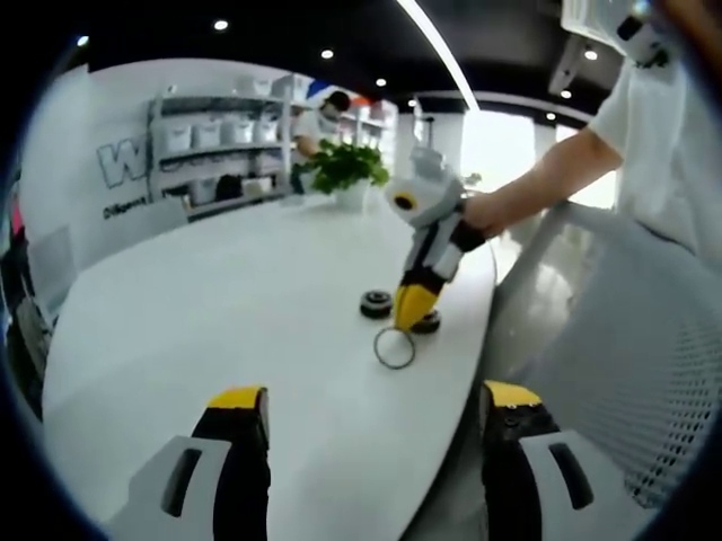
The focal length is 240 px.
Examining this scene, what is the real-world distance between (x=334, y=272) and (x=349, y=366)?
0.718 ft

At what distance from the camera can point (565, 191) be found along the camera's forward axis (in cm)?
23.3

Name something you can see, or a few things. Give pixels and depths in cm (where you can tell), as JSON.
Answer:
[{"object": "potted plant", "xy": [344, 169], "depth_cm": 86.6}, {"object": "ring", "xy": [394, 348]}]

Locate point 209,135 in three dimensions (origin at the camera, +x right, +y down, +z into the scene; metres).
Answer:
(-1.392, -1.229, 1.484)

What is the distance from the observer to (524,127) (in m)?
3.52

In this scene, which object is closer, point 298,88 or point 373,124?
point 298,88

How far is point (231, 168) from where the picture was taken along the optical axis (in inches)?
90.13

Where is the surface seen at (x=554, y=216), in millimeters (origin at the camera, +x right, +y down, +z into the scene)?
(284, -90, 276)

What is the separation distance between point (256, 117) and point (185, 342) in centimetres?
305.0

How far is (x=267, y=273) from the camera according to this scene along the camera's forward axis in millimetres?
407

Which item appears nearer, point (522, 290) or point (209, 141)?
point (522, 290)

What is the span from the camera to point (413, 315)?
231mm

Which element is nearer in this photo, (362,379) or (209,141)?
(362,379)

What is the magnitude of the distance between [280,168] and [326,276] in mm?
3044

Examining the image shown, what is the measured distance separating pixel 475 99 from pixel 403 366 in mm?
5576

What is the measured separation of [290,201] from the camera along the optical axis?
1105 millimetres

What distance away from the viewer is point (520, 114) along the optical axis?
3423 mm

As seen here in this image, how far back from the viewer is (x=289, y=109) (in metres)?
2.05
